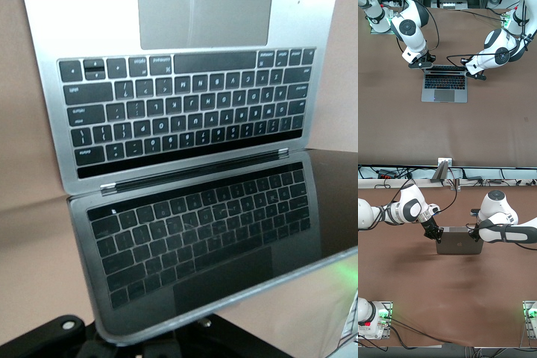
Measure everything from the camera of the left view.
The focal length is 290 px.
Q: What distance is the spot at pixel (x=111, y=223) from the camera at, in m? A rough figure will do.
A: Approximately 0.21 meters.
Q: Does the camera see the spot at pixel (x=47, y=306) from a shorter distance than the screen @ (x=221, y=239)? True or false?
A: False
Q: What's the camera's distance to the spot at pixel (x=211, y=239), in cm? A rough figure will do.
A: About 17 centimeters from the camera.
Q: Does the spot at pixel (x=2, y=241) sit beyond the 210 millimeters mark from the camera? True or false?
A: True
